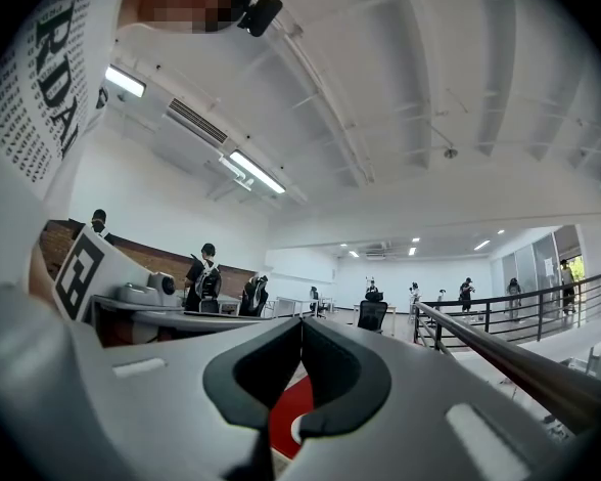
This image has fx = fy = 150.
How far does the camera sit from the point at [368, 249]? Use meters. Format: JSON
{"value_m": 4.9}

Tell me how far it is between the point at [376, 168] and the point at [235, 294]. Use meters. Format: JSON
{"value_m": 4.0}

Which is nearer in depth, the point at [274, 271] or the point at [367, 168]? Format: JSON
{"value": "point at [367, 168]"}

Of the point at [235, 294] and the point at [262, 275], which lies nearer to the camera? Format: JSON
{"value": "point at [235, 294]"}

how about the point at [235, 133], is it farther than 1.2 meters from the camera
Format: JSON
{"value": true}

